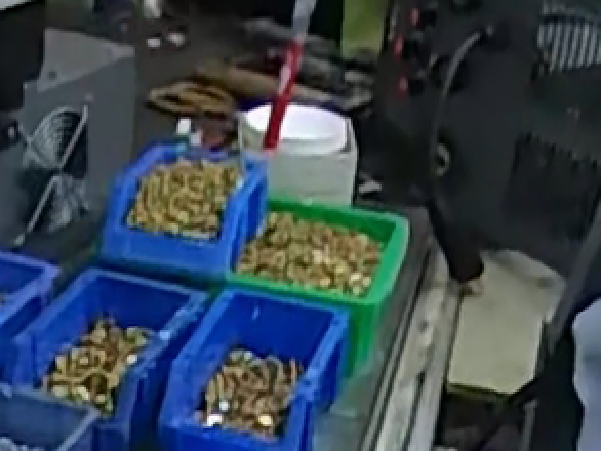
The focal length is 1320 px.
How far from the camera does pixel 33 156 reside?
1.161 meters

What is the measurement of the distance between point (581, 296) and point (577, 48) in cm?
79.6

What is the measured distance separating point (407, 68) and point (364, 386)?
0.589 meters

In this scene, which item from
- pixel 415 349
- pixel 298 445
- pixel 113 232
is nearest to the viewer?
pixel 298 445

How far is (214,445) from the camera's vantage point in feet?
3.108

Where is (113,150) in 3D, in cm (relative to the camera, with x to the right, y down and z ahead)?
(-18.8, -7.5, 132.6)

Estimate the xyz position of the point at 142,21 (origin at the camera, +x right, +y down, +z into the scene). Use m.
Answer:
(-0.237, -0.306, 1.988)

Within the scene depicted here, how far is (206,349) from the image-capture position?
1.004m

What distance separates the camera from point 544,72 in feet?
4.372

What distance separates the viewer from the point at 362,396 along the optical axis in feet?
3.569

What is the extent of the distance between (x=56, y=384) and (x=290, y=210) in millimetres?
365

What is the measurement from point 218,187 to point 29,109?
183 millimetres

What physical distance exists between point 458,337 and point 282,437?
417mm

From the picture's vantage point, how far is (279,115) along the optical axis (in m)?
1.318

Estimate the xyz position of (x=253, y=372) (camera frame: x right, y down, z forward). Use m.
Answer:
(-0.037, 0.115, 1.035)

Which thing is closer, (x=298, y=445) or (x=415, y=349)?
(x=298, y=445)

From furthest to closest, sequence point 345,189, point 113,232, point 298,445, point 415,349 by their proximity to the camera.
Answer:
point 345,189 → point 415,349 → point 113,232 → point 298,445

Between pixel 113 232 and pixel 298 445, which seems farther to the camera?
pixel 113 232

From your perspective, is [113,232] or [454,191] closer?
[113,232]

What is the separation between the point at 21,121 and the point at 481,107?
534 mm

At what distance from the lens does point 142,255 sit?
1083mm

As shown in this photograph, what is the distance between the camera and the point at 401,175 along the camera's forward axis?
1.490m

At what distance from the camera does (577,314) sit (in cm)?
58.1
